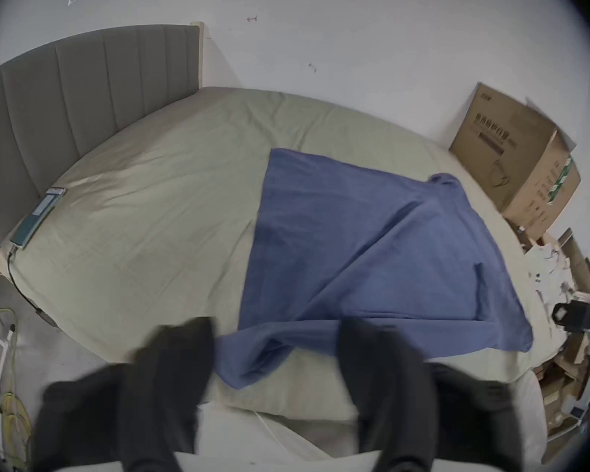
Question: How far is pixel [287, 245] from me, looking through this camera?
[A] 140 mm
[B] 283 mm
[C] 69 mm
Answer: [B]

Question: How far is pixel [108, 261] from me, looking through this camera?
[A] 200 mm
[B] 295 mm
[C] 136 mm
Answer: [A]

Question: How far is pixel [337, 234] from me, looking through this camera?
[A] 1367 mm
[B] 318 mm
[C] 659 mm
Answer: [B]

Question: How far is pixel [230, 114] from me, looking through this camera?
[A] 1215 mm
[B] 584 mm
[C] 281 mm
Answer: [B]

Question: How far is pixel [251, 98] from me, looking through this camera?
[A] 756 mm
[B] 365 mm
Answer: [A]

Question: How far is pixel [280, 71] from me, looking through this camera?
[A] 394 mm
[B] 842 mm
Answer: [B]

